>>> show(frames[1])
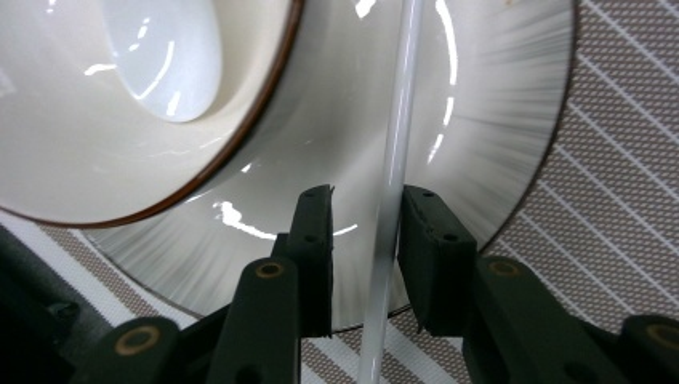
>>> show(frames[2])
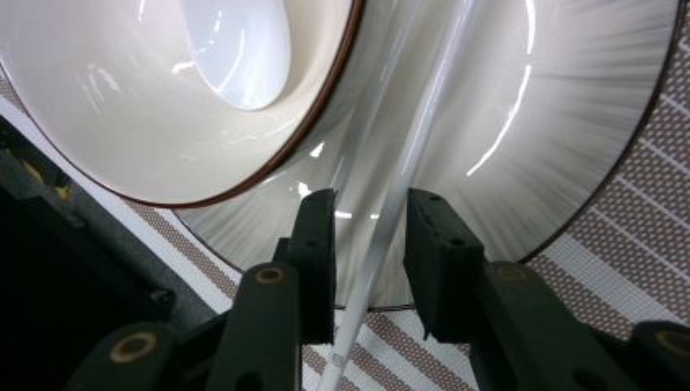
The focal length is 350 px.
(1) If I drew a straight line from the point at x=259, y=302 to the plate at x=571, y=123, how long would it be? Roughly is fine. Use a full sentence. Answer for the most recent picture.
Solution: The straight-line distance between the point at x=259, y=302 and the plate at x=571, y=123 is 10 centimeters.
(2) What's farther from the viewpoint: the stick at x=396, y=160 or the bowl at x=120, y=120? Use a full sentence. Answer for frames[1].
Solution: When the stick at x=396, y=160 and the bowl at x=120, y=120 are compared by camera distance, the farther is the bowl.
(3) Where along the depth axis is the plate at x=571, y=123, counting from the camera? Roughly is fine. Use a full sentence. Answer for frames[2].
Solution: From the lens, the plate at x=571, y=123 is about 10 centimeters away.
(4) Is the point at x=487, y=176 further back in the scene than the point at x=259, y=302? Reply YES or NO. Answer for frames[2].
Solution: YES
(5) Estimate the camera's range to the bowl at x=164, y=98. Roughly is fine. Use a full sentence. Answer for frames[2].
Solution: Measured from the camera, the bowl at x=164, y=98 is 13 centimeters away.
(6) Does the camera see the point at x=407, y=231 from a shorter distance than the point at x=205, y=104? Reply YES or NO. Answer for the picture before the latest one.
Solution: YES
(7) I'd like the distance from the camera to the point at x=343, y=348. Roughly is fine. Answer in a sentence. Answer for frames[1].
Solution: The distance from the camera to the point at x=343, y=348 comes out to 16 centimeters.
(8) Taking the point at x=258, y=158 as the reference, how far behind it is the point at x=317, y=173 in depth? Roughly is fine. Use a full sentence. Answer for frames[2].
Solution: The depth offset of the point at x=317, y=173 relative to the point at x=258, y=158 is 4 centimeters.
